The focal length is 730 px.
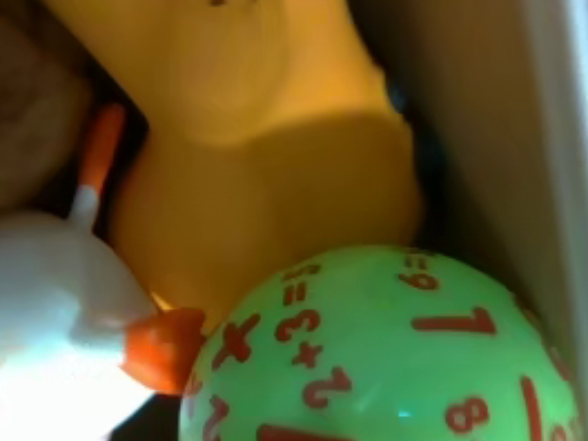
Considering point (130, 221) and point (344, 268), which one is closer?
point (344, 268)

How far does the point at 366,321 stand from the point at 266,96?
0.05m

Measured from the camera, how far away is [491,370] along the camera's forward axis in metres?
0.11

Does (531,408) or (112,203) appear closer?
(531,408)

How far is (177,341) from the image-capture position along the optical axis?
0.425 ft

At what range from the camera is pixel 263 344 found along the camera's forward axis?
0.11 meters

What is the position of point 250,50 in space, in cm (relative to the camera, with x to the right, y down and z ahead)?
(-0.8, -2.9, 12.9)

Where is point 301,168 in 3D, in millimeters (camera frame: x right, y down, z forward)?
(1, -10, 139)

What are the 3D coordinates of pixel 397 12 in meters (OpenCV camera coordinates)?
(0.023, -0.046, 0.168)

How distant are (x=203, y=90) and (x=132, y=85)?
1.3 centimetres

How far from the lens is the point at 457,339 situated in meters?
0.11

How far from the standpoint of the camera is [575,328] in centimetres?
12.1

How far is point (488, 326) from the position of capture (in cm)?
11.3

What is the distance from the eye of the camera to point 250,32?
0.420 feet

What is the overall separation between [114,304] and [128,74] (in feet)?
0.14

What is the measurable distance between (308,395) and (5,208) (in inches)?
2.71

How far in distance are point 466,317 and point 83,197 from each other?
7.6cm

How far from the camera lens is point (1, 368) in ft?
0.40

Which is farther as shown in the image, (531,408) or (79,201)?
(79,201)

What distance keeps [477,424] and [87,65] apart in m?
0.09

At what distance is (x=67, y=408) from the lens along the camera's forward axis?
0.418 ft
